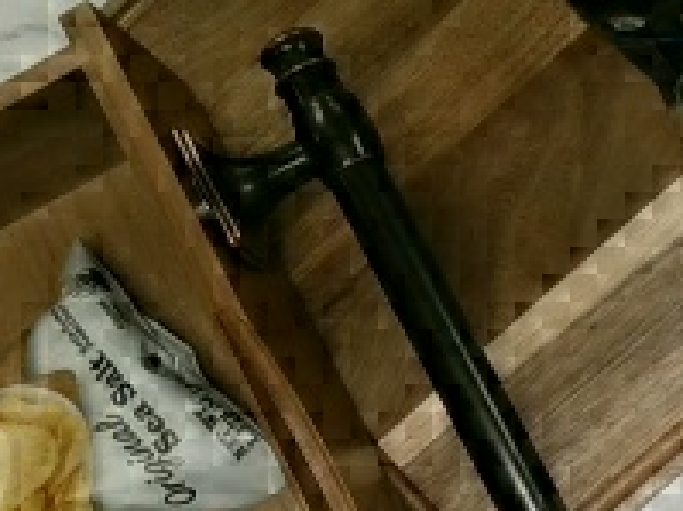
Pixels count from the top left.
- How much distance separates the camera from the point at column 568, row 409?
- 42.2 cm
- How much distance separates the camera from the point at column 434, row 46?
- 46.2 cm
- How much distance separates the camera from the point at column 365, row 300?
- 44.4 cm
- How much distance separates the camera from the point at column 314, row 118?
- 39.9 cm
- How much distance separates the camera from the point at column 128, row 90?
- 37.8 cm
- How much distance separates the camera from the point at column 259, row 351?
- 35.6 cm
